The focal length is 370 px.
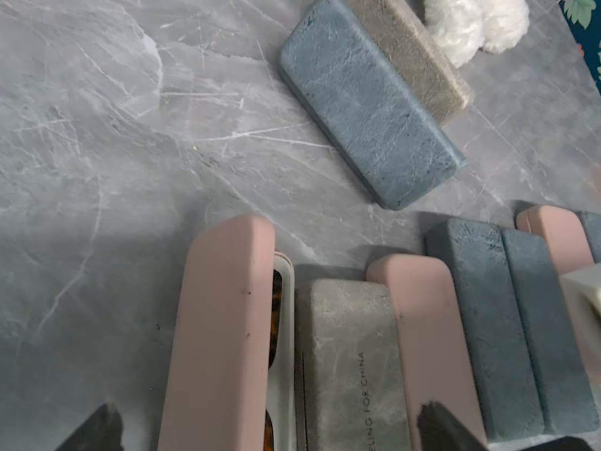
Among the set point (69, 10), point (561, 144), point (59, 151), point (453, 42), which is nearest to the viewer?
point (59, 151)

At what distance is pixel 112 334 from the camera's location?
0.681 ft

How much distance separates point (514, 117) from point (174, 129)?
16.88 inches

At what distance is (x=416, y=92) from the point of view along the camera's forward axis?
31.5 centimetres

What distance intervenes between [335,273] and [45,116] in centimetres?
22.5

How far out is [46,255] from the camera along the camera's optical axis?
20.4 cm

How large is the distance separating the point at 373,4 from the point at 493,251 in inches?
8.72

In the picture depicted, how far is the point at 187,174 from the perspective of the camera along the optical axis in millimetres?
257

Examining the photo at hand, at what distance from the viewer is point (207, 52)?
297 mm

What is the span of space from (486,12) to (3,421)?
0.578m

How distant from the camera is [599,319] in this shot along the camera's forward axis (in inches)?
4.57

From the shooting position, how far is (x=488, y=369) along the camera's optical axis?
28.1 centimetres

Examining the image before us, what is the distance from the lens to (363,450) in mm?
220

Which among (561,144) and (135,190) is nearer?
(135,190)

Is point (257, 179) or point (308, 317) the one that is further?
point (257, 179)

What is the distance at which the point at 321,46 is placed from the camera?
0.276 m

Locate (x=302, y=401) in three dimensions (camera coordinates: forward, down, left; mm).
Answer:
(228, 101, 0)

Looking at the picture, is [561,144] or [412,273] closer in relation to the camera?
[412,273]

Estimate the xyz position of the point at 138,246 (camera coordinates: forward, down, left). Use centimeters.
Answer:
(22.8, 1.2, 10.4)

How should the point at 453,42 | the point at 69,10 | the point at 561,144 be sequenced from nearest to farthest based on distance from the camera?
the point at 69,10, the point at 453,42, the point at 561,144

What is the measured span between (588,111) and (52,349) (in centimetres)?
74.1

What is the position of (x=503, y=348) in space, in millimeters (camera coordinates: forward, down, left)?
(297, 89, -156)

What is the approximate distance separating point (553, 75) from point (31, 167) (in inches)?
27.02
